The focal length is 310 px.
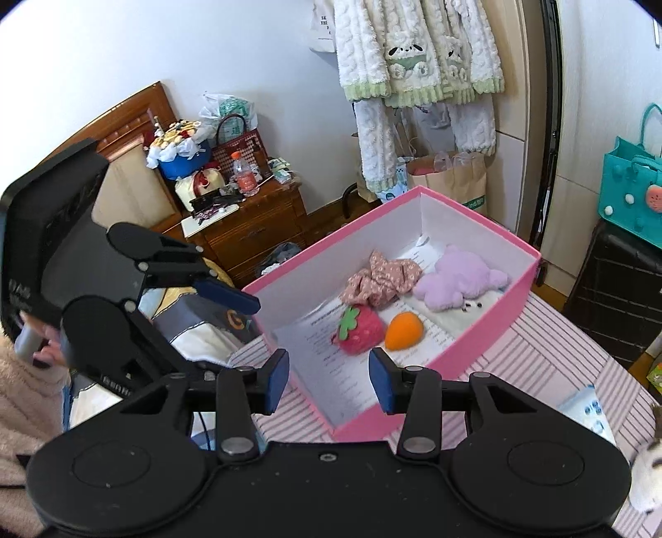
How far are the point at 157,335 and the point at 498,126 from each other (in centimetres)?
124.3

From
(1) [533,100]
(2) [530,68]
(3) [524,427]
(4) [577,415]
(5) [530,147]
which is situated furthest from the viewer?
(5) [530,147]

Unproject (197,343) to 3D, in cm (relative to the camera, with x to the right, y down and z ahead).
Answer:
(-32.9, 14.3, 72.8)

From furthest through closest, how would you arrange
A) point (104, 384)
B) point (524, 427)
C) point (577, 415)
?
1. point (577, 415)
2. point (104, 384)
3. point (524, 427)

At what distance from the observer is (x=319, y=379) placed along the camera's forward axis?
1.166ft

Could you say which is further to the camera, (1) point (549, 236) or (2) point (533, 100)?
(1) point (549, 236)

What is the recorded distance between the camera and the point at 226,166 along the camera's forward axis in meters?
1.060

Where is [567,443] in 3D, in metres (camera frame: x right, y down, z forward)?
(0.056, 0.037, 0.049)

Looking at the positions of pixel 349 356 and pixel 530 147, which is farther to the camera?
pixel 530 147

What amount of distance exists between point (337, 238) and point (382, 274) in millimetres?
69

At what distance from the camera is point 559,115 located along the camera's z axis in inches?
24.07

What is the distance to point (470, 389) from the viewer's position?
0.288 ft

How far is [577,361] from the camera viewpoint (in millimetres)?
275

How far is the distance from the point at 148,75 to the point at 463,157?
1223 mm

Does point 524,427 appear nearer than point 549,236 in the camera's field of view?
Yes

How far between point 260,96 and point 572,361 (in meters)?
1.343

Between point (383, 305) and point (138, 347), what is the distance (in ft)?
1.034

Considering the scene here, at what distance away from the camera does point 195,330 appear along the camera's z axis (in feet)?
2.489

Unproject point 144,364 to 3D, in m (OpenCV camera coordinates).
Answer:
(-0.091, 0.039, 0.131)

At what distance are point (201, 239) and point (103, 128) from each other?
63.9 centimetres

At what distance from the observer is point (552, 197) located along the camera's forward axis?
0.806 meters

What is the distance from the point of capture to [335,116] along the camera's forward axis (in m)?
1.304

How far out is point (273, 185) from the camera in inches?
40.95
